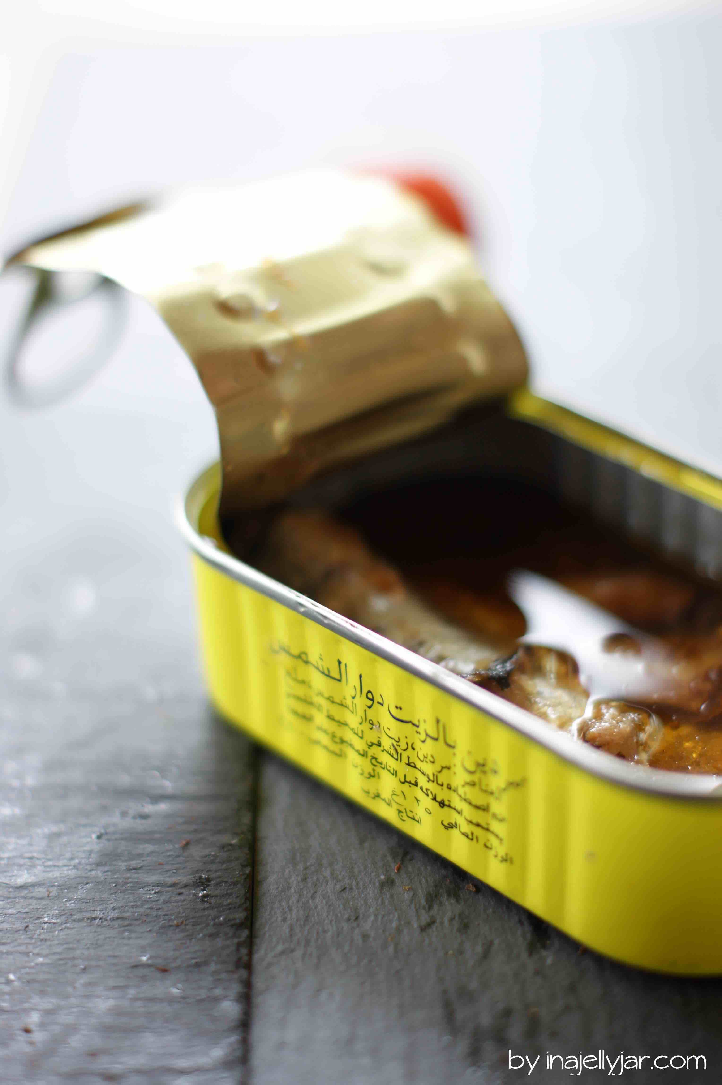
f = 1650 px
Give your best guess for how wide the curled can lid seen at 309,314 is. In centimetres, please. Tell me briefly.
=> I'd say 5.0 cm.
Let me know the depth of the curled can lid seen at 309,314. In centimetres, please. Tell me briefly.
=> It's about 23.5 cm away.
